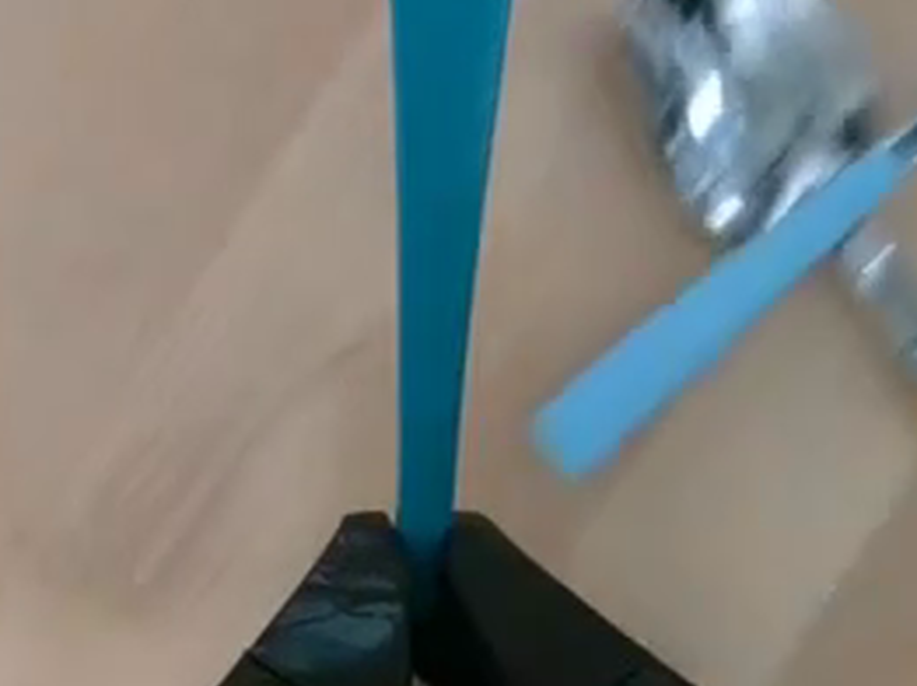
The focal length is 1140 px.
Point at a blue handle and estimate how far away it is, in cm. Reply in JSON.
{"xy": [684, 337], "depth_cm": 20.9}
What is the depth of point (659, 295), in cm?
21.9
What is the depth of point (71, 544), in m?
0.232
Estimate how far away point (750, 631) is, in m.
0.218
